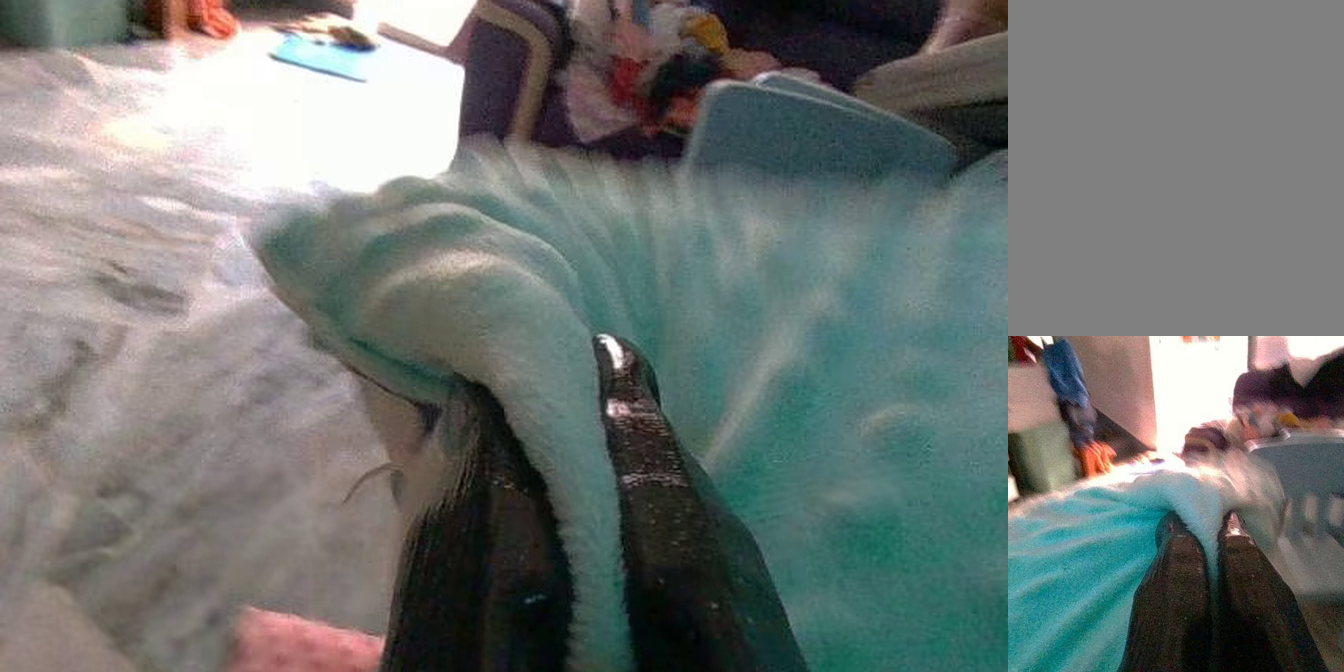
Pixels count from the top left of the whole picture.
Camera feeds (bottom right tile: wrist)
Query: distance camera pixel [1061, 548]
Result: About 110 mm.
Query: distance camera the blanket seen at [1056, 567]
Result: About 104 mm.
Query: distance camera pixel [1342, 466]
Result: About 975 mm.
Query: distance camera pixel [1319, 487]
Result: About 1000 mm.
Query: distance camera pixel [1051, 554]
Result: About 108 mm.
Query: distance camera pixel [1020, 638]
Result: About 88 mm.
